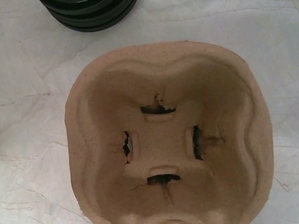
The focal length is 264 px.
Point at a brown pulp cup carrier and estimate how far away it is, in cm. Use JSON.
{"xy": [170, 157], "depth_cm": 17.8}
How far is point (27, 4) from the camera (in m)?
0.248
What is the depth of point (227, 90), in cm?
14.1
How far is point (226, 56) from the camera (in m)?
0.133
